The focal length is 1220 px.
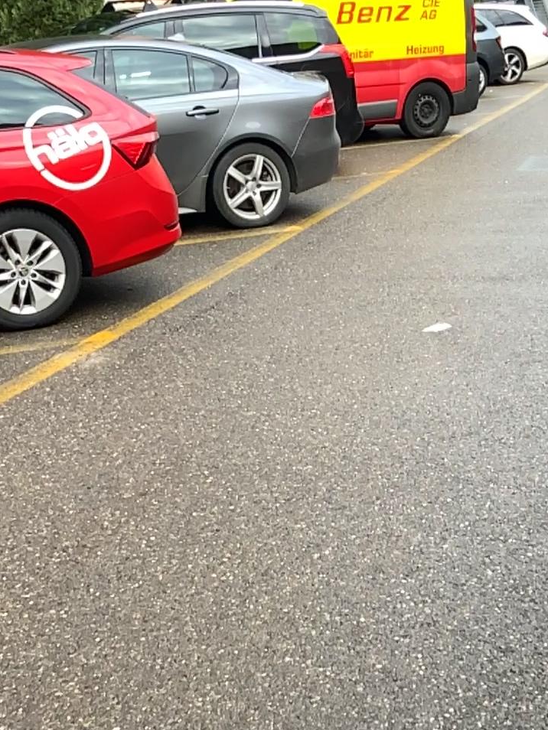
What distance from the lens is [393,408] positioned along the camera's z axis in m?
4.85

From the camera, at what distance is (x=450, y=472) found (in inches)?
165

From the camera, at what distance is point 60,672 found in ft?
9.90

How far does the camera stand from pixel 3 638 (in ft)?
10.6

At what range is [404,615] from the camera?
3.21 m

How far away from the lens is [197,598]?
3385mm

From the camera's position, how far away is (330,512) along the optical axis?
3.93 metres

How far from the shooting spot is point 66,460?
15.0 ft
